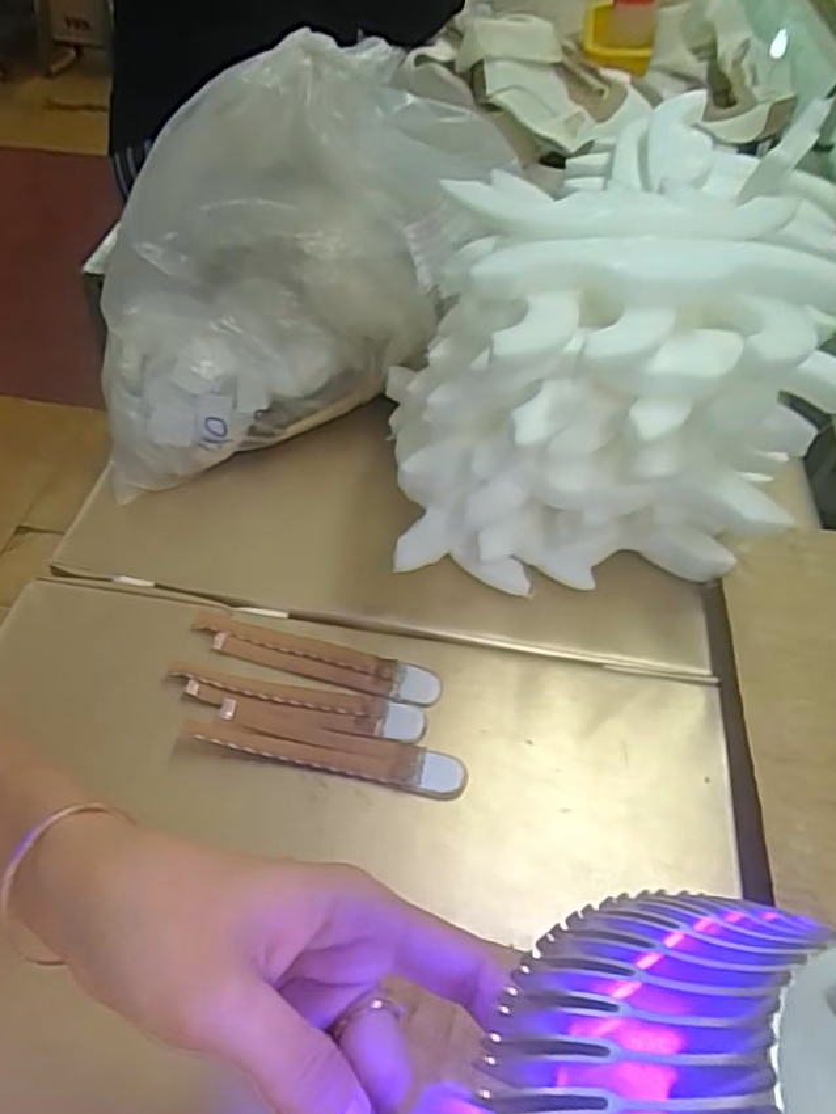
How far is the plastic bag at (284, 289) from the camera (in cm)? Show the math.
Endpoints: (379, 43), (151, 491)
Actual size ≈ 34.9 cm
Size in the image = √((379 - 151)² + (491 - 43)²) = 503 px
Focal length ≈ 750 px
Distance = focal length · actual size / size in the image = 750 · 34.9 / 503 = 52.0 cm
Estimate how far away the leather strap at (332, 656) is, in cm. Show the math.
Endpoints: (192, 625), (440, 694)
Actual size ≈ 15.6 cm
Size in the image = √((440 - 192)² + (694 - 625)²) = 257 px
Distance = focal length · actual size / size in the image = 750 · 15.6 / 257 = 45.5 cm
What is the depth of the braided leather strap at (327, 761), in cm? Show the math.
Endpoints: (191, 724), (466, 785)
Actual size ≈ 15.6 cm
Size in the image = √((466 - 191)² + (785 - 724)²) = 282 px
Distance = focal length · actual size / size in the image = 750 · 15.6 / 282 = 41.5 cm
